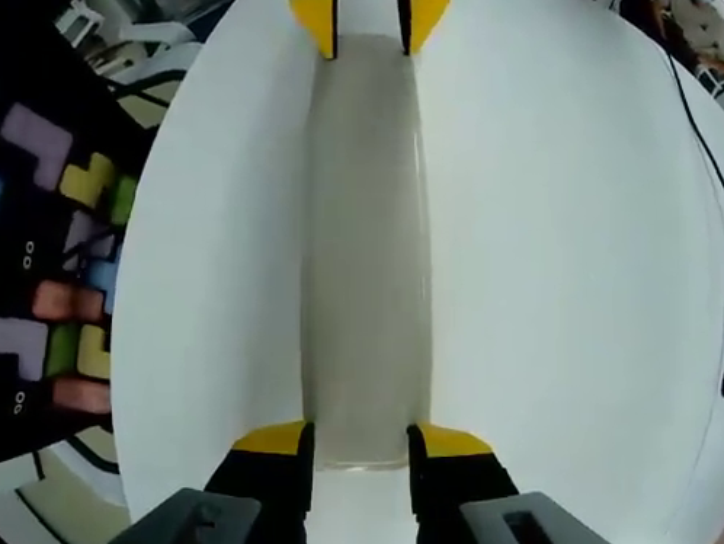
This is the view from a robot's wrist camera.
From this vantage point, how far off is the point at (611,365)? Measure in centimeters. 14.4 centimeters.
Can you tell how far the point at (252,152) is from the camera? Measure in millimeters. 166 millimeters.
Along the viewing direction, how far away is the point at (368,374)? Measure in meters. 0.119 meters.
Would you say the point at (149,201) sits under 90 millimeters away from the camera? No.
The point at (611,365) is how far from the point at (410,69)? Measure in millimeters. 220 millimeters.
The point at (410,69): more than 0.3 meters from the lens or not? No.
